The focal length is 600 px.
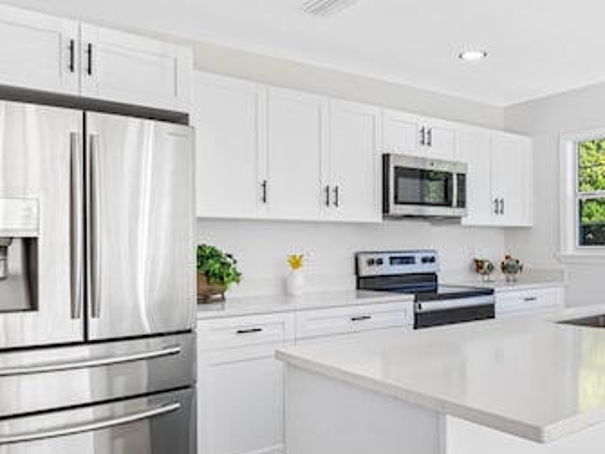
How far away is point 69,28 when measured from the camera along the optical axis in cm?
266

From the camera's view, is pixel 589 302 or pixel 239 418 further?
pixel 589 302

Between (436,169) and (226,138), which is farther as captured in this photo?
(436,169)

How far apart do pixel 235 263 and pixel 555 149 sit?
2859mm

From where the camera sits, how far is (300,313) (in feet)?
10.6

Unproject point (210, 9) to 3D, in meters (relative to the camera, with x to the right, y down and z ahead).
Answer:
(-0.47, -1.14, 3.33)

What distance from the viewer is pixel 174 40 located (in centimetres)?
373

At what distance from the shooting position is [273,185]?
11.7 ft

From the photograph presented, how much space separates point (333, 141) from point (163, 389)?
1871mm

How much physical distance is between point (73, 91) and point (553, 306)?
3.71 m

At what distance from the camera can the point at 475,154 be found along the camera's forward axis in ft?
15.1

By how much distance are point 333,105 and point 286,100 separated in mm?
350

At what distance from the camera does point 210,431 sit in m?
2.93

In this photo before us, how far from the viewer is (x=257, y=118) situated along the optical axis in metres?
3.52

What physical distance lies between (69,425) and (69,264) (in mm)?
629

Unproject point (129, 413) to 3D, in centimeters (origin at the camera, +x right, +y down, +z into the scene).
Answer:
(-71, 78, 259)

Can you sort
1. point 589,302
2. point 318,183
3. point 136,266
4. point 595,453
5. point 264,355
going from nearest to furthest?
point 595,453
point 136,266
point 264,355
point 318,183
point 589,302

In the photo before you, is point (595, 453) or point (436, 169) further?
point (436, 169)

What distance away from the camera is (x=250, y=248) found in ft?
12.6

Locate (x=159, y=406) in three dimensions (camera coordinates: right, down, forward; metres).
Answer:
(-0.61, 0.78, 2.67)

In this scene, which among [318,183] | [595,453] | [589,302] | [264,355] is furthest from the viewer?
[589,302]

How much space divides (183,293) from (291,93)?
4.94 ft

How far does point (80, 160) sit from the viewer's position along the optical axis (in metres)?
2.54
